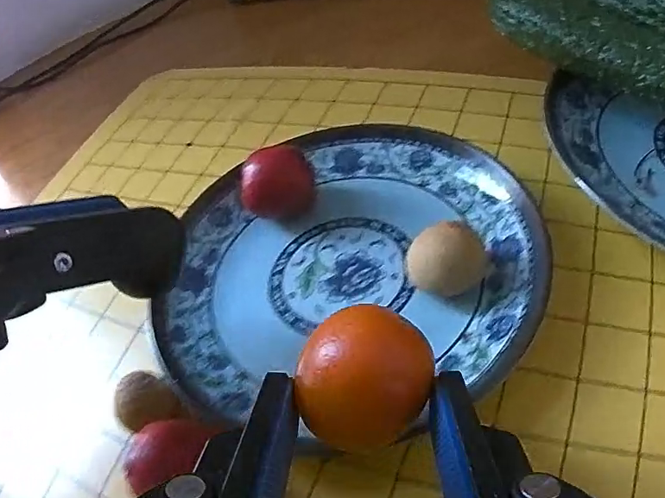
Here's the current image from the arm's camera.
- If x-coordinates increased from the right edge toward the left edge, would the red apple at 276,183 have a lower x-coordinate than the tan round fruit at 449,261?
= no
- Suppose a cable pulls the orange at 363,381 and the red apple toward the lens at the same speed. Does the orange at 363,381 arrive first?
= yes
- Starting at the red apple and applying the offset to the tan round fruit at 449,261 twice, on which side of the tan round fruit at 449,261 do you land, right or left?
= right
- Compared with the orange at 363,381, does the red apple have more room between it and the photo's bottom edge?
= yes
